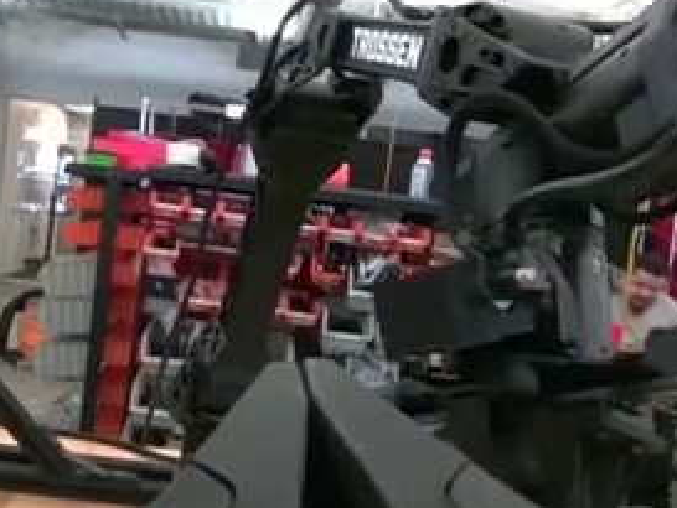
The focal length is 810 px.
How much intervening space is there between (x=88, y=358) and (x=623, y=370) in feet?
7.793

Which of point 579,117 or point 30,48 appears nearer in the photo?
point 579,117

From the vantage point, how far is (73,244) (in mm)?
2643

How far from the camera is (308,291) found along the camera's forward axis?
87.81 inches

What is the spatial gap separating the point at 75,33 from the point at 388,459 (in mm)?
5014

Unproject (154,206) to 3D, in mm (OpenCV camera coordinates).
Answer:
(-567, -145, 2407)

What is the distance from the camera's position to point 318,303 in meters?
2.222

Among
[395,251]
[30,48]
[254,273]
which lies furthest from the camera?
[30,48]

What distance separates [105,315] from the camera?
2442mm

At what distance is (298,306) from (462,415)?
1899 mm

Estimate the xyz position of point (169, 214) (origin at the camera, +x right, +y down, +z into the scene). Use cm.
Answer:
(-51.8, -12.1, 239.7)

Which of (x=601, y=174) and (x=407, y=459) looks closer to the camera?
(x=407, y=459)

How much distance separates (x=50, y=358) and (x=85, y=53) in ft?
8.347

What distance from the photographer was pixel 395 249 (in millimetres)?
2271

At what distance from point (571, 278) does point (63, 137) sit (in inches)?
184.81

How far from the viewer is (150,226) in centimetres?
242.9

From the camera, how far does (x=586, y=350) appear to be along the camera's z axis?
33.4 centimetres

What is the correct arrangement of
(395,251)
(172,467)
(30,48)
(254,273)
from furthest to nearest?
1. (30,48)
2. (395,251)
3. (172,467)
4. (254,273)

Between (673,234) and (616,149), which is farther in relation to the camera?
(673,234)

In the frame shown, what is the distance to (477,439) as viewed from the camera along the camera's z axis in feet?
1.125

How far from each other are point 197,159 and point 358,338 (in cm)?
72.0

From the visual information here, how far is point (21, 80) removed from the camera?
4.596 metres

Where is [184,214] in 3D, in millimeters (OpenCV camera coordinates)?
(-470, -120, 2388)
